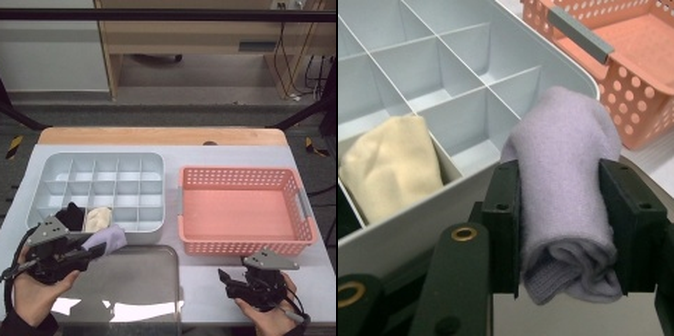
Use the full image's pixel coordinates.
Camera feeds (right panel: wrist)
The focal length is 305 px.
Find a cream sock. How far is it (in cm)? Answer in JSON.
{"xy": [390, 168], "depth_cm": 19.0}
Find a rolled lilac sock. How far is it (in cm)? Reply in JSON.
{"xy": [568, 203], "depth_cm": 8.0}
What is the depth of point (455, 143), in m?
0.262
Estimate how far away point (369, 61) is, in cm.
24.5
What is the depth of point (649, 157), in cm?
30.5
